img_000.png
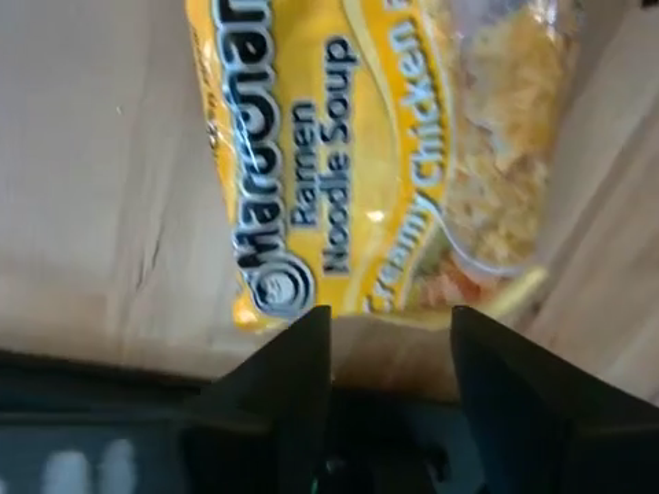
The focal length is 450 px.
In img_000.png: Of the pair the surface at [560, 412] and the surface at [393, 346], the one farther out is the surface at [393, 346].
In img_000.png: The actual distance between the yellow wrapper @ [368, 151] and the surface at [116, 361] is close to fourteen centimetres.
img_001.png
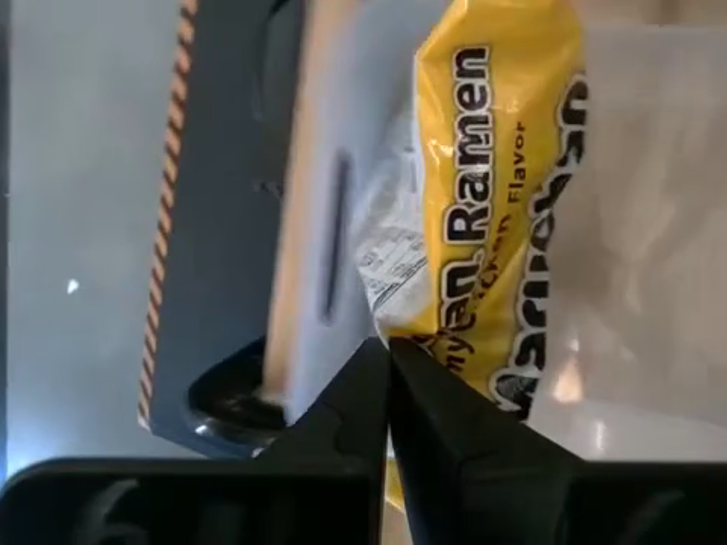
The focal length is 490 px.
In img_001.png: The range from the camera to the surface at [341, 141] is twenty centimetres.
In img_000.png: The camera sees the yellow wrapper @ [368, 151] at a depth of twelve centimetres.
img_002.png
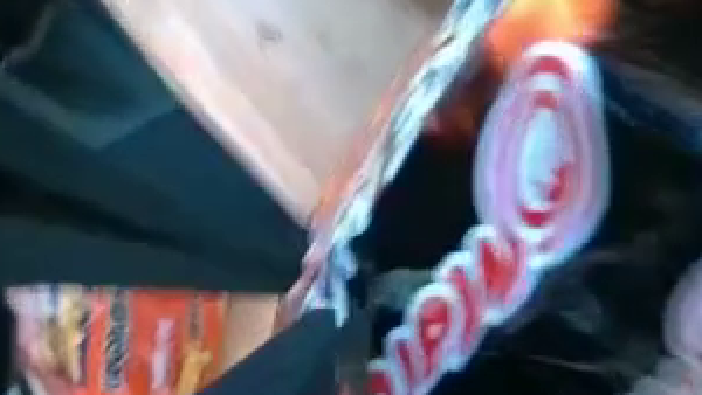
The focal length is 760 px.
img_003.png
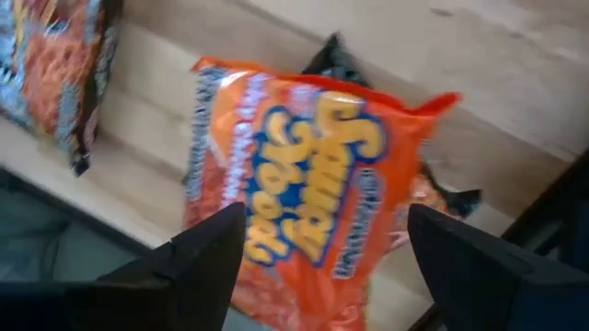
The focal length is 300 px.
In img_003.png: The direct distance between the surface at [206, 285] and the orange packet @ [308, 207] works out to six centimetres.
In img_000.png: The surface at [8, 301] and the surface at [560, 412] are eighteen centimetres apart.
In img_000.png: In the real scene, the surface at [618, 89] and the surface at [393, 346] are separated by fourteen centimetres, point to point.
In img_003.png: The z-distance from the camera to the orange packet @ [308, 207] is thirteen centimetres.
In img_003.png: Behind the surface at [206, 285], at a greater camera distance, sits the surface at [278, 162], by five centimetres.
